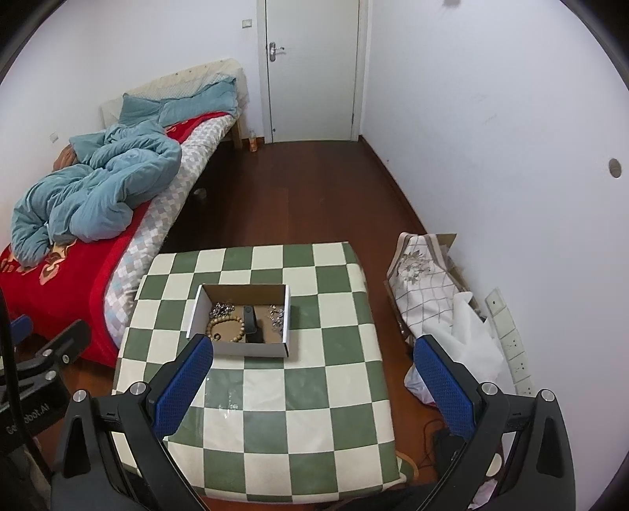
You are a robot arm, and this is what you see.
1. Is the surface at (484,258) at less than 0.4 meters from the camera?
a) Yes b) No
b
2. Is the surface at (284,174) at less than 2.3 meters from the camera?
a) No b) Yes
b
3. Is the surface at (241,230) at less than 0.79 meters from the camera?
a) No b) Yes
a
